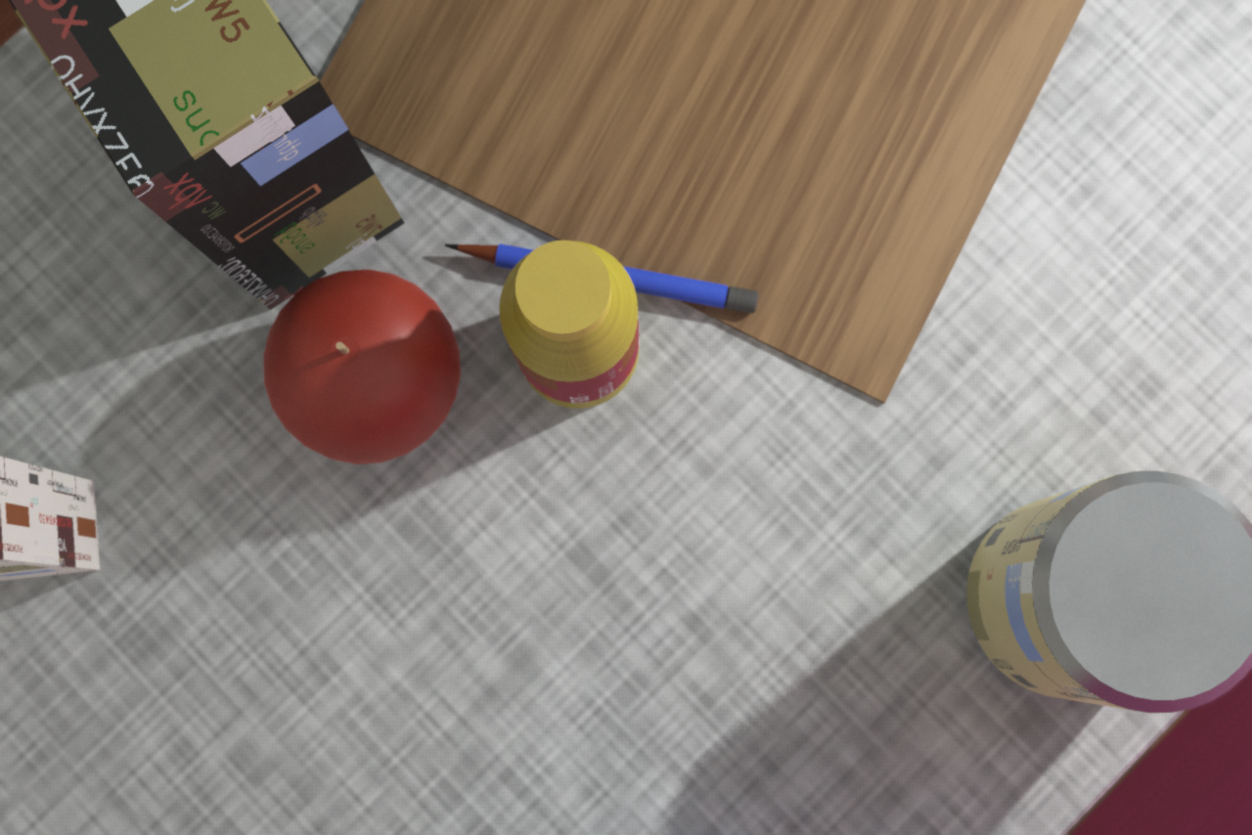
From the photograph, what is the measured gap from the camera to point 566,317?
1.610ft

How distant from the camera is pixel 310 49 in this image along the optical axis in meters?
0.618

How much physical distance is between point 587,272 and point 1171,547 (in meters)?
0.198

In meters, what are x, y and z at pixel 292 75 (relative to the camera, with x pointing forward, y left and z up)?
(0.446, 0.095, 0.097)

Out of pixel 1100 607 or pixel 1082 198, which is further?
pixel 1082 198

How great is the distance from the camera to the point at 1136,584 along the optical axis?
0.476m

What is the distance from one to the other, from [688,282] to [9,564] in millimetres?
260

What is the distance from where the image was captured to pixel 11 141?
61.5cm

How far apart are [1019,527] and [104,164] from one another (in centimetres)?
37.3

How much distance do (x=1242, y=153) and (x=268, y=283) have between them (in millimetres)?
375

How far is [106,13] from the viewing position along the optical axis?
449 mm

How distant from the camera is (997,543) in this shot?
551 millimetres

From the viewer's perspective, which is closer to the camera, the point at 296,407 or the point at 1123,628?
the point at 1123,628

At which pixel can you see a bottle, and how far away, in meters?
(571, 323), 0.490 meters

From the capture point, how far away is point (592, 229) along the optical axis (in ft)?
1.980

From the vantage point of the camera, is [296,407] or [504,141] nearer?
[296,407]

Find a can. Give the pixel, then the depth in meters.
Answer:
(1119, 593), 0.476 meters

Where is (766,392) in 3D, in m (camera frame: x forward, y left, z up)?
(0.597, -0.054, 0.010)

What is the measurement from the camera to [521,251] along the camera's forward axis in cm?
59.4
